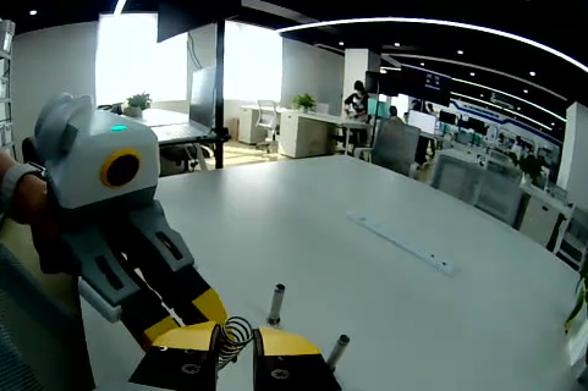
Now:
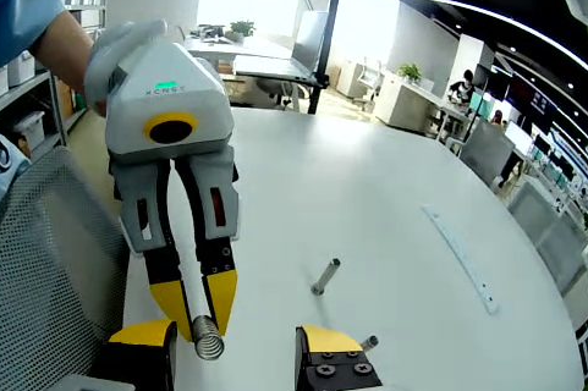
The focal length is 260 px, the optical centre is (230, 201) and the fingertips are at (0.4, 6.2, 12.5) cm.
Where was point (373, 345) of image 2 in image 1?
[345, 343]
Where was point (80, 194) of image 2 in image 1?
[23, 287]
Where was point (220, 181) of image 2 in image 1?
[161, 226]
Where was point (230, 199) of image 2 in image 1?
[176, 238]
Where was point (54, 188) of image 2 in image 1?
out of view
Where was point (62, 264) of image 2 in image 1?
[24, 360]
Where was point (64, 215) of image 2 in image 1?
[13, 310]
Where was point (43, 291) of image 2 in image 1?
[12, 388]
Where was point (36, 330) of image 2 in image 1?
out of view
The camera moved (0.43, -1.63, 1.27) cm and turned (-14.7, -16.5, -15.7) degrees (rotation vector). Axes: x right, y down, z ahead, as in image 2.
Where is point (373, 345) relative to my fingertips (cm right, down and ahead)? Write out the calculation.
Same point in image 1: (345, 343)
Lens distortion: too large to triangulate
Estimated depth ≈ 18.7 cm
Right of the camera ≈ 13.2 cm
Down from the camera ≈ 13.3 cm
From the fingertips = (right, down, depth) - fingertips = (13.2, 13.3, 18.7) - (0.4, 6.2, 12.5) = (12.8, 7.1, 6.2) cm
Between the fingers? no
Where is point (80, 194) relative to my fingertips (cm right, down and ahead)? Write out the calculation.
Same point in image 1: (23, 287)
Lens distortion: too large to triangulate
Estimated depth ≈ 26.9 cm
Right of the camera ≈ -17.7 cm
Down from the camera ≈ -0.8 cm
From the fingertips = (right, down, depth) - fingertips = (-17.7, -0.8, 26.9) - (0.4, 6.2, 12.5) = (-18.1, -7.0, 14.4) cm
Between the fingers? no
